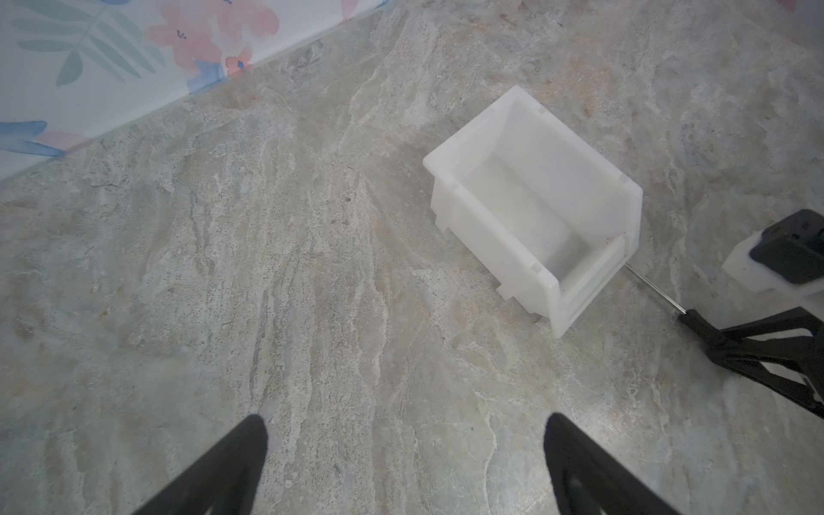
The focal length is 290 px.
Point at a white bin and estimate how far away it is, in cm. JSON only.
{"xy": [490, 240], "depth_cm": 24.1}
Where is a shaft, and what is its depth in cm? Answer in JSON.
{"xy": [654, 287], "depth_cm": 28.2}
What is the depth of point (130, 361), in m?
0.263
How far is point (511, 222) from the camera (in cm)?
29.8
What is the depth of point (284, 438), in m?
0.247
